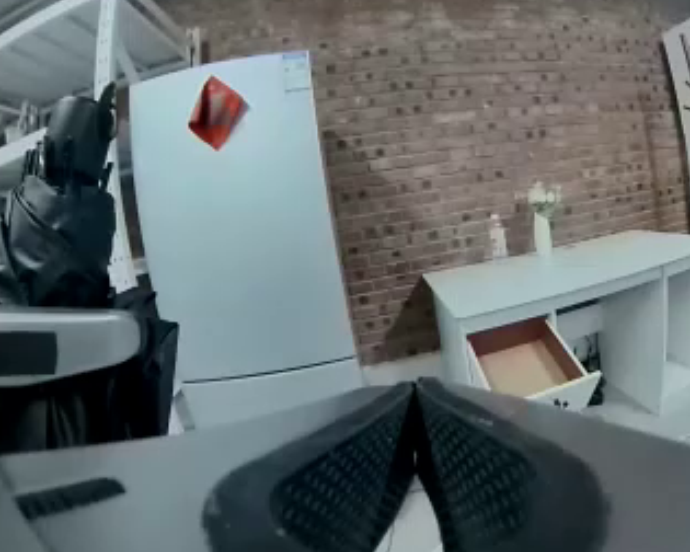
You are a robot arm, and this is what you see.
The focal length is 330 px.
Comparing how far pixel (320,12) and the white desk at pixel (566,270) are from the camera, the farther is pixel (320,12).
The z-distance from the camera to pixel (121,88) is 1145 mm.
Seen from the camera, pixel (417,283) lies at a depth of 1449 mm.
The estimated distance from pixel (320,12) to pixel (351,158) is 709 mm.
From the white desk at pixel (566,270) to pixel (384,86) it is 1073 mm.
